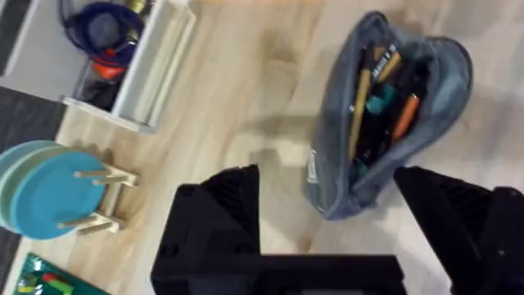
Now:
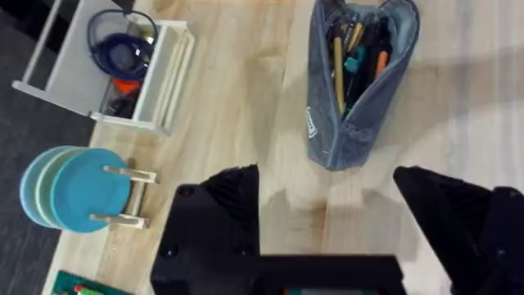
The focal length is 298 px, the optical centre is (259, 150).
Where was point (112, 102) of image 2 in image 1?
[89, 87]
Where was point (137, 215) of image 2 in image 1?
[113, 215]
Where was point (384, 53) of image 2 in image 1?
[415, 98]
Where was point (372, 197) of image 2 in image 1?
[361, 252]
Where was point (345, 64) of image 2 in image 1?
[367, 105]
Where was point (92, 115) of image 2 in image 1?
[64, 100]
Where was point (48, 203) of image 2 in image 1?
[9, 215]
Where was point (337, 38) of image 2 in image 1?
[366, 71]
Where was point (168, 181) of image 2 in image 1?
[147, 185]
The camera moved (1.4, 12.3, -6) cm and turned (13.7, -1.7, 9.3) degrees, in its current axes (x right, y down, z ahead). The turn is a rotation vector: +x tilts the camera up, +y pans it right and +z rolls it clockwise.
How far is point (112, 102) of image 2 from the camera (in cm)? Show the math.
Match in image 1: (89, 87)
Lens distortion: small
Without the rotation = (89, 87) rotated by (-13.7, 1.7, -9.3) degrees = (100, 186)
Disparity in y = 186 - 102 = 84 px
Pixels from centre = 186 - 150 = 36 px
Depth = (focal length · move down - pixels from centre · move ahead) / disparity = (298 · 12.3 - 36 · (-6)) / 84 = (3665.4 - (-216)) / 84 = 3881.4 / 84 = 46.2 cm
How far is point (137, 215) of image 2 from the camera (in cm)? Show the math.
Match in image 1: (113, 215)
Lens distortion: small
Without the rotation = (113, 215) rotated by (-13.7, 1.7, -9.3) degrees = (130, 319)
Disparity in y = 319 - 215 = 104 px
Pixels from centre = 319 - 150 = 169 px
Depth = (focal length · move down - pixels from centre · move ahead) / disparity = (298 · 12.3 - 169 · (-6)) / 104 = (3665.4 - (-1014)) / 104 = 4679.4 / 104 = 45.0 cm
